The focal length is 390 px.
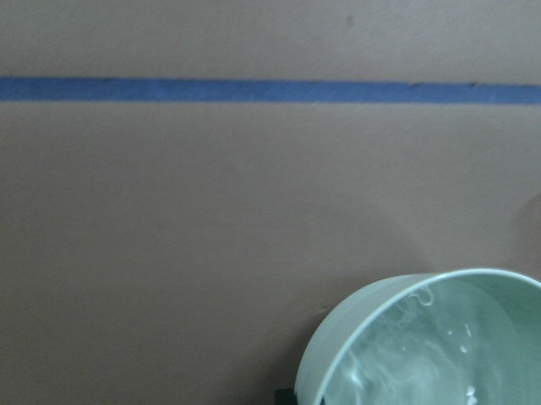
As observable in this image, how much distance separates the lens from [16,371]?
153mm

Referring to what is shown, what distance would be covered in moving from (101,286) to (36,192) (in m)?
0.045

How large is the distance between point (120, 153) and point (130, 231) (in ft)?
0.105

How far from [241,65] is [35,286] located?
124 millimetres

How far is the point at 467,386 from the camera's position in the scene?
7.44 inches

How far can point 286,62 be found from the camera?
0.174 meters

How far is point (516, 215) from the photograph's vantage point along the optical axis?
187 millimetres

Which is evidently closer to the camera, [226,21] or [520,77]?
[226,21]

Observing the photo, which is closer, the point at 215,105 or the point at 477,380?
the point at 215,105

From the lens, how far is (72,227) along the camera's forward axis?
0.518 feet

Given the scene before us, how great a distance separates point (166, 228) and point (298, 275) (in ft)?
0.196

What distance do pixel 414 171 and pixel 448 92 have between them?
0.143 ft

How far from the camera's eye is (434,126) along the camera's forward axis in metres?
0.182

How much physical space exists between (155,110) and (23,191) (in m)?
0.061

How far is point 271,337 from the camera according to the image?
17.0 centimetres

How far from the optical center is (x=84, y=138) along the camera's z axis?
0.159 m

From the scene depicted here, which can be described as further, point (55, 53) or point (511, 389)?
point (511, 389)

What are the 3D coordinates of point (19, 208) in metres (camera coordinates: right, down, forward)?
(-0.099, 0.002, 0.155)

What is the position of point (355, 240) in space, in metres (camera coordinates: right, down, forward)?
(0.037, 0.016, 0.174)

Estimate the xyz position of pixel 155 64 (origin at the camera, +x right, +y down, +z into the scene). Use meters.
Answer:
(-0.049, -0.060, 0.167)

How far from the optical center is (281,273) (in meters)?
0.169
